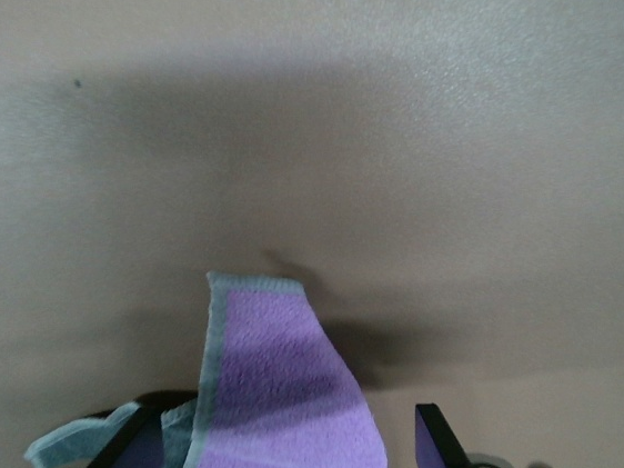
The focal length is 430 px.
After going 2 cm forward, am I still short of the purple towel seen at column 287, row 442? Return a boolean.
False

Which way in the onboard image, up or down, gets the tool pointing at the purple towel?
Down

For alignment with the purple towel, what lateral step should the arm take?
Left: 0.2 cm

